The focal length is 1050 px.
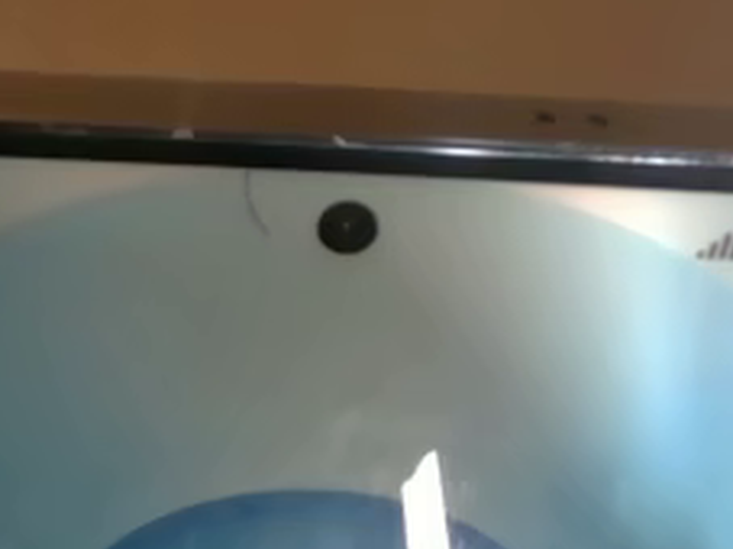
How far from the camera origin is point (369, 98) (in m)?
0.066

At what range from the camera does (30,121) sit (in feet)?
0.197

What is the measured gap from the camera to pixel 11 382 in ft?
0.222

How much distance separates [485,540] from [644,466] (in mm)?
13

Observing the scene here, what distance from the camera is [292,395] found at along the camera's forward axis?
0.227 feet

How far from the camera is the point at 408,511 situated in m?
0.075

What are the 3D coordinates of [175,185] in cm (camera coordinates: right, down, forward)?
(-1.1, -0.5, 6.1)

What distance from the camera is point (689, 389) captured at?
2.76 inches

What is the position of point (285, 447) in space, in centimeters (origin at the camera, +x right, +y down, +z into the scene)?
(-0.6, 1.2, 7.1)

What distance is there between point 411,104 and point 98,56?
0.874 meters

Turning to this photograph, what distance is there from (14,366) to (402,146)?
1.14 inches

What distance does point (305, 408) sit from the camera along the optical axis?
0.228ft

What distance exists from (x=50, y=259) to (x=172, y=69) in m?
0.857

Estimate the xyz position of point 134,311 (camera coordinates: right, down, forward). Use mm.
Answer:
(-15, 2, 65)

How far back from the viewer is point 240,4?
2.851ft

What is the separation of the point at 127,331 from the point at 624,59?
0.855 metres

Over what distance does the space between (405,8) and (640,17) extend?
0.613 feet

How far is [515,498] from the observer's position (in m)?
0.074
